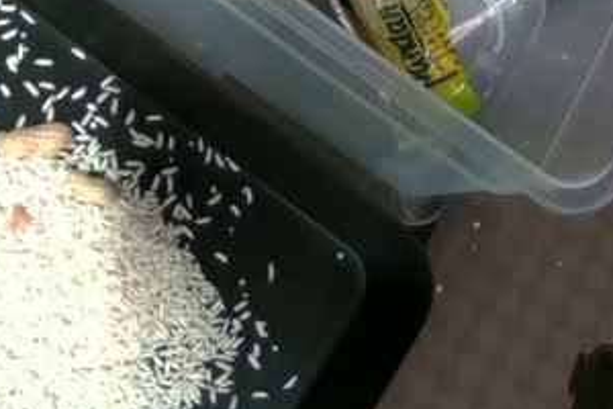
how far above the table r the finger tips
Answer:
I'd estimate 16.6 cm.
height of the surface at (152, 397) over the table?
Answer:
It's 0.0 cm up.
